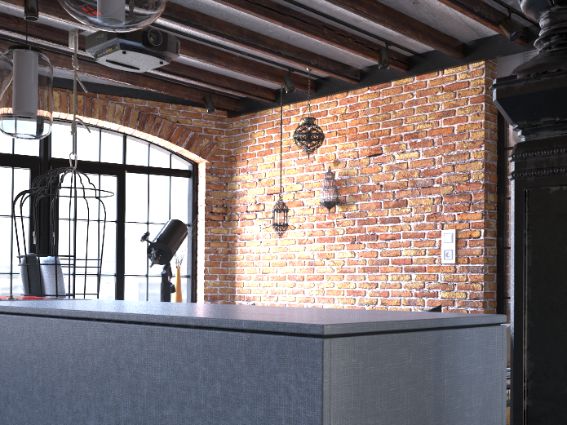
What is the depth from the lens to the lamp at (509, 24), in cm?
472.7
